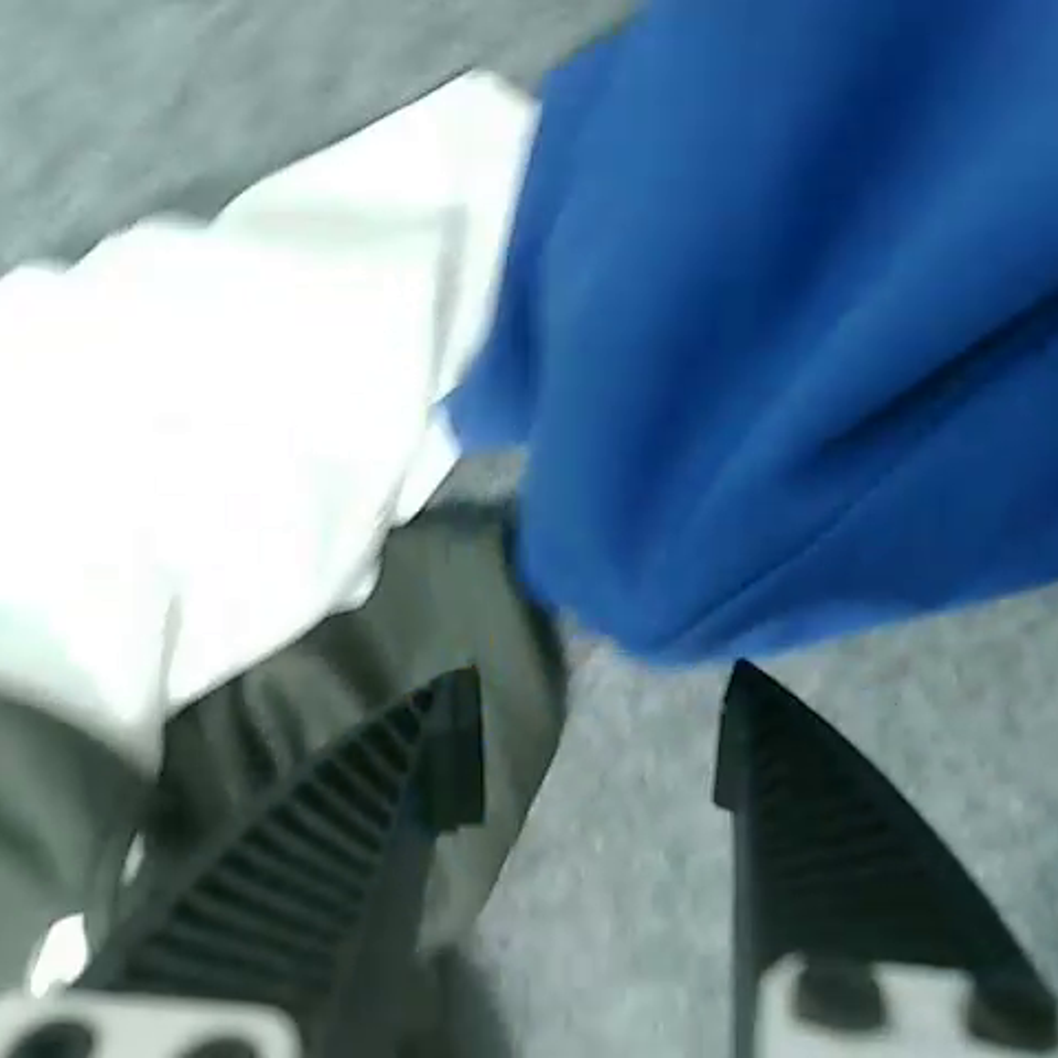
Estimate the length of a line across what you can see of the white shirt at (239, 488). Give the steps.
Real size ≈ 8.2 cm
Edge pixels: (128, 230), (301, 631)
Size in the image = √((301 - 128)² + (631 - 230)²) = 437 px
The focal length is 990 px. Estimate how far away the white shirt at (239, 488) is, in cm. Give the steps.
Depth = focal length · real size / size in the image = 990 · 8.2 / 437 = 18.6 cm
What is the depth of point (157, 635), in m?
0.19
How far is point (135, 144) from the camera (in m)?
0.20
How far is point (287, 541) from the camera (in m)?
0.19
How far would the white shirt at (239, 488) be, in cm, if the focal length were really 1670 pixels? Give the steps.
Depth = focal length · real size / size in the image = 1670 · 8.2 / 437 = 31.3 cm
